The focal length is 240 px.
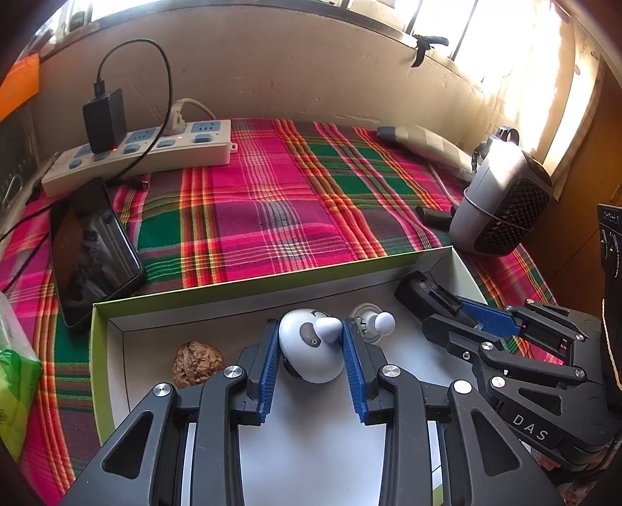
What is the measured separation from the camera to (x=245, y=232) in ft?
0.574

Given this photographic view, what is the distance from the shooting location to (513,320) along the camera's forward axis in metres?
0.112

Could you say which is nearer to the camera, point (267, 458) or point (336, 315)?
point (267, 458)

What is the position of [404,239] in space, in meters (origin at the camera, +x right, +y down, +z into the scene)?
(0.088, -0.024, 0.214)

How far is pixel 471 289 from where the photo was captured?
15.3cm

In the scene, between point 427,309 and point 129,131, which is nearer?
point 427,309

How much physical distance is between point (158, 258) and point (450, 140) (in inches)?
26.39

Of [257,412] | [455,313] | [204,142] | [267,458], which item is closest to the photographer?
[257,412]

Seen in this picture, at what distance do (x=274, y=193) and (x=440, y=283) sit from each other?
168 millimetres

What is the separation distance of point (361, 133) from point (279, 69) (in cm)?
18.0

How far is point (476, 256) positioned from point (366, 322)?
194mm

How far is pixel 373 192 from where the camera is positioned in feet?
0.828

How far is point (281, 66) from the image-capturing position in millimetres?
280

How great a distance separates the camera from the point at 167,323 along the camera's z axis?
115mm

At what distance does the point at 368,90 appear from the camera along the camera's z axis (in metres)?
0.349

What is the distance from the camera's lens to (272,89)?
0.310 m

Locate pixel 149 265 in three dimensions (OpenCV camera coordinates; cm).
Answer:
(-11.2, 0.1, 13.9)

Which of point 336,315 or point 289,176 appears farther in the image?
point 289,176

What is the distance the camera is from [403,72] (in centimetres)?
32.4

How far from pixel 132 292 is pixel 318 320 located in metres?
0.120

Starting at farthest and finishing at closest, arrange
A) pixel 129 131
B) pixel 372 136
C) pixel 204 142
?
pixel 372 136 → pixel 129 131 → pixel 204 142

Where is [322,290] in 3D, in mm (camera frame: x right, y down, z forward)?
(7, 16, 144)

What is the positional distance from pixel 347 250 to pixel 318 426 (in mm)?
129
